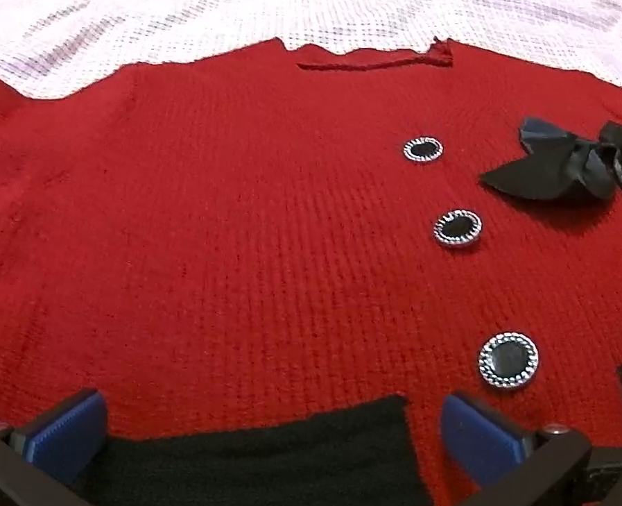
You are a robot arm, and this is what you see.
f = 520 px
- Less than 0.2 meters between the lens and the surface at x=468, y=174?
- Nope
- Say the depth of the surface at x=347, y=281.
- Maybe 0.207 meters.
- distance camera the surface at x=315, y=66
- About 0.375 meters.
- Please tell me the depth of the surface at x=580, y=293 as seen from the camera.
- About 0.203 meters from the camera.
